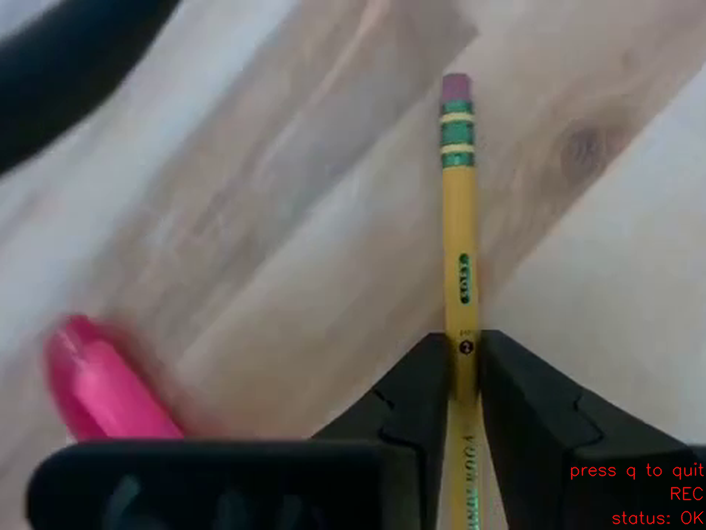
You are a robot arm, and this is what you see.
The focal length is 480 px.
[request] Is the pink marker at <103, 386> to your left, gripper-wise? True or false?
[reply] true
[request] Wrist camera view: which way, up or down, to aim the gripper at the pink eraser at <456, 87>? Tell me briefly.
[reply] Should be up.
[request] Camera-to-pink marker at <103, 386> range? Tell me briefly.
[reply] Depth: 10.4 cm.
